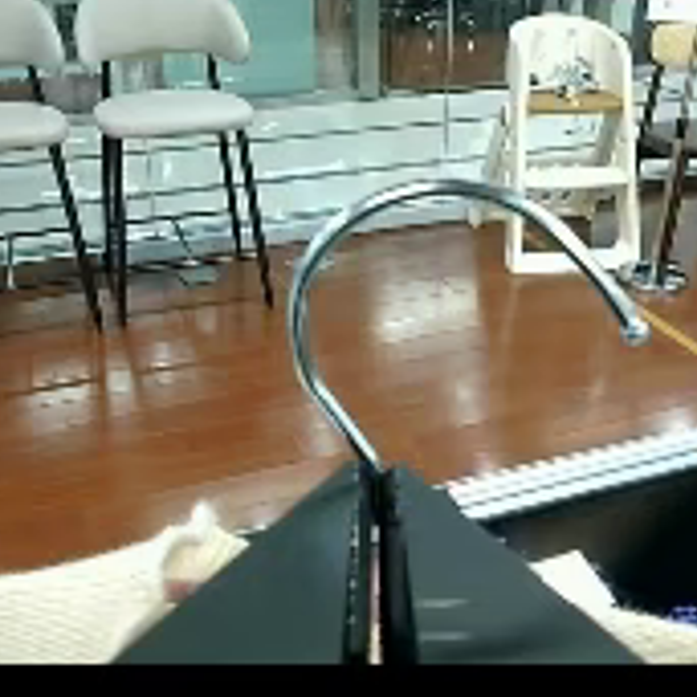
Q: Relative to the camera, is point (99, 527) farther off than point (470, 344)?
A: no
Q: Can you tell if point (34, 409) is closer to the camera than point (686, 348)?
A: yes
Q: distance camera point (397, 413)
Measure in metres.
A: 2.34
Q: How far would I have to move to get from point (397, 413) to point (99, 527) in a straight line, in metres?
A: 0.76
Q: What distance is there between point (189, 405) and point (597, 34), in metres?
A: 1.79
